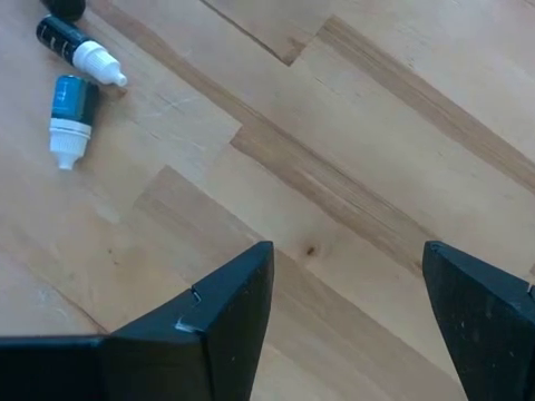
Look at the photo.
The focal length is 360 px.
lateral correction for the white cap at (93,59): Left.
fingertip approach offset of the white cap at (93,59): 106 mm.
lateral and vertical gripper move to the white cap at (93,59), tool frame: 132 mm left; 58 mm up.
